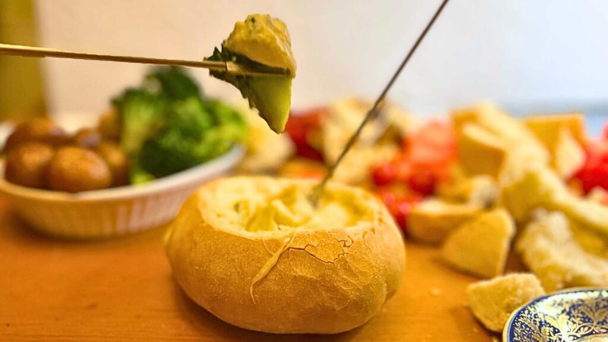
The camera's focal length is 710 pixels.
How far away does the round crusty bread loaf sit from the point where this was shot, in metres?
0.358 metres

Does the cubed bread piece at x=503, y=129 or point x=369, y=273 sit farther from the camera?
The cubed bread piece at x=503, y=129

What's the range from the camera to point x=506, y=174, in metres?
0.479 metres

Next: point x=141, y=203 or point x=238, y=208, which is closer to the camera?
Point x=238, y=208

How much is the distance from point x=141, y=203 to the round crusty bread loaf at x=285, y=255, in metres?
0.150 metres

